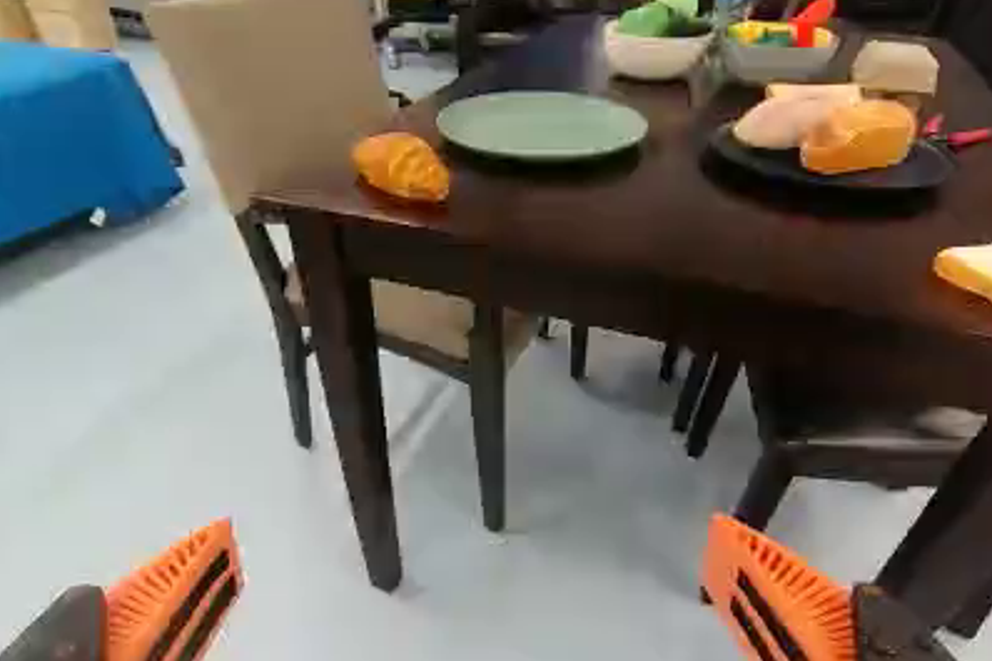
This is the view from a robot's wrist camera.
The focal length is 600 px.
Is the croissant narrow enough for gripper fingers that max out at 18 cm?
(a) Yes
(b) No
a
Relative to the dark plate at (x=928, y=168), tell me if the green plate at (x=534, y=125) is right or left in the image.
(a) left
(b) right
a
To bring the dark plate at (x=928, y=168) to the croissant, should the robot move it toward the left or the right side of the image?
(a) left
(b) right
a
